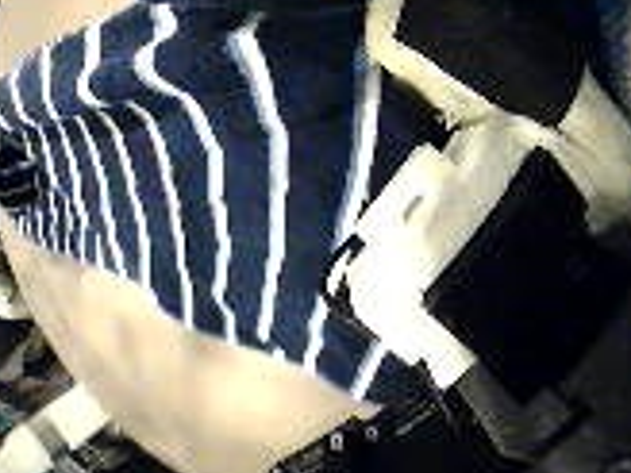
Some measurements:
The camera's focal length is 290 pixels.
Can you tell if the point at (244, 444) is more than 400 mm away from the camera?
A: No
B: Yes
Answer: A
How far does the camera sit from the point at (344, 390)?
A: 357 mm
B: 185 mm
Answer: B
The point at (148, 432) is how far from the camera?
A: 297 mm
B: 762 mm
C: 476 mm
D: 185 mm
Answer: A
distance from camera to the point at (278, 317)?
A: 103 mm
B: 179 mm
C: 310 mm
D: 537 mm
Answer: B
